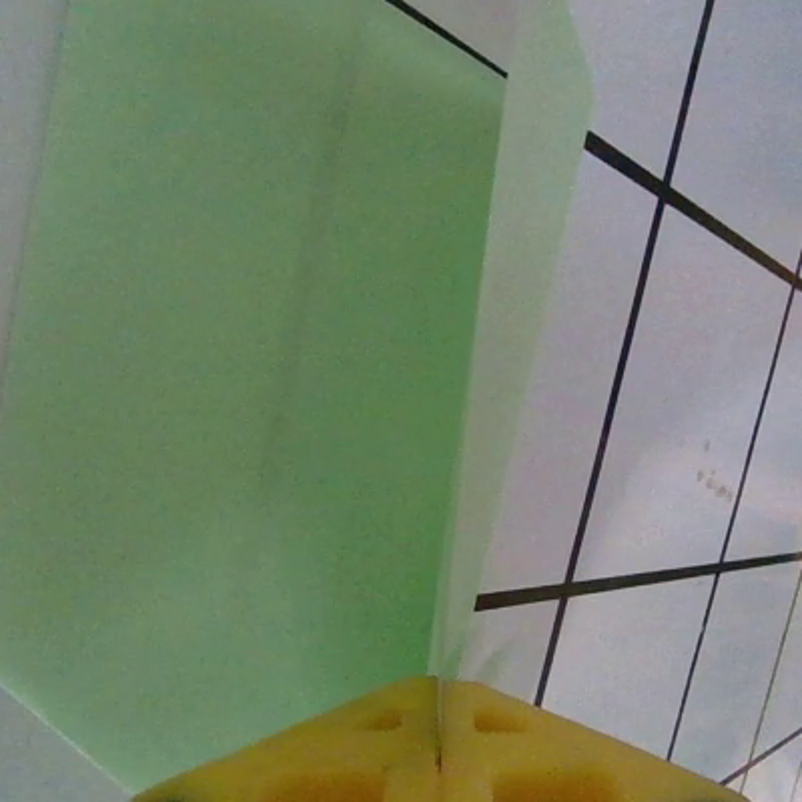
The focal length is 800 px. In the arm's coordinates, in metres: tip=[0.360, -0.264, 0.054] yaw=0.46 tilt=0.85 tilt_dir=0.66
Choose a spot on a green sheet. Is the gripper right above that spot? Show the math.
Green sheet: at (217, 520)
Where the gripper would land: (225, 596)
Error right in the image: about 0.000 m
Error up in the image: about 0.013 m
Image right, in the arm's axes = (cos(yaw), sin(yaw)) = (cos(0.46), sin(0.46)) = (0.896, 0.444)
Image up, in the arm's axes = (-sin(yaw), cos(yaw)) = (-0.444, 0.896)
Move = error right * image right + error up * image up = 0.000 * (0.896, 0.444) + 0.013 * (-0.444, 0.896) = (-0.006, 0.012) m
Goal = tip + move = (0.360, -0.264) + (-0.006, 0.012) = (0.354, -0.252) m
Distance to move = sqrt((-0.006)^2 + 0.012^2) = 0.013 m
Lined up (within 0.02 m)? 0.013 < 0.02, so yes
